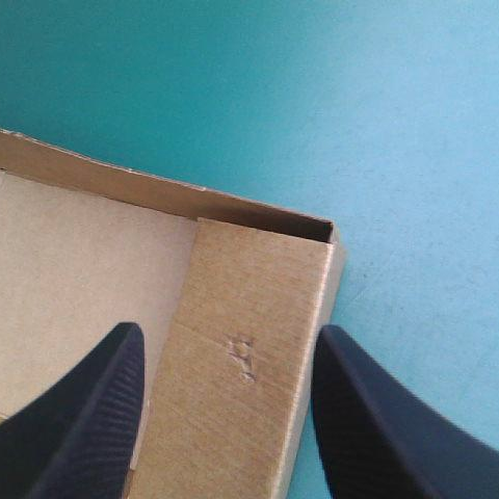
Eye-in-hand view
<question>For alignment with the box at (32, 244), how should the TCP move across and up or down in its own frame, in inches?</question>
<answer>Left: 6.1 inches; down: 3.4 inches.</answer>
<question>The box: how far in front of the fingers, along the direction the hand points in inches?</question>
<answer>10.9 inches.</answer>
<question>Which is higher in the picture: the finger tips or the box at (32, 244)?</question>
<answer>The box at (32, 244).</answer>
